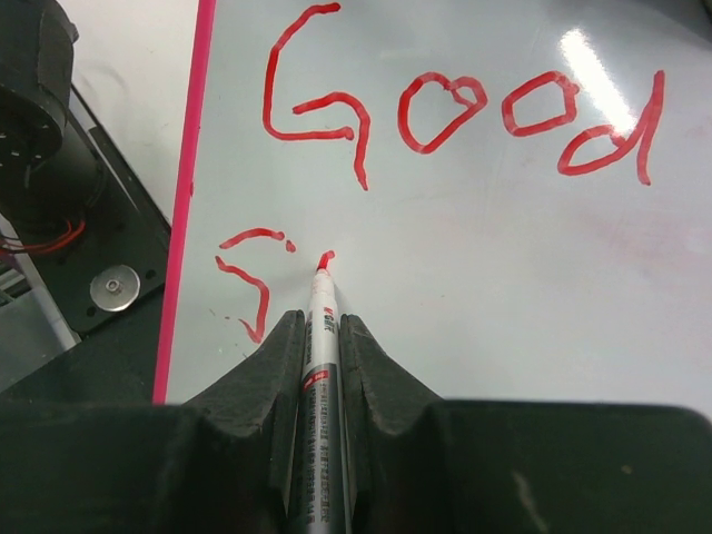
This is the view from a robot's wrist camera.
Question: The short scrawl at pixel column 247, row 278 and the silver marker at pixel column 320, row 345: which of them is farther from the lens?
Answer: The short scrawl.

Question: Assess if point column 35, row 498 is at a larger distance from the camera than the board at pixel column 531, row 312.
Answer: No.

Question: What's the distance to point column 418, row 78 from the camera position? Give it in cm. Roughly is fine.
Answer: Around 16 cm.

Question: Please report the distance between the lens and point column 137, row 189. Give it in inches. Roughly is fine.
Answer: Around 12 in.

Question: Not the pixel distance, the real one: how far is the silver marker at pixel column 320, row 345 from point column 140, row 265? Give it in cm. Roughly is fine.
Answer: Around 20 cm.

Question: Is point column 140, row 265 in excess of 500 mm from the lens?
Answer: No.

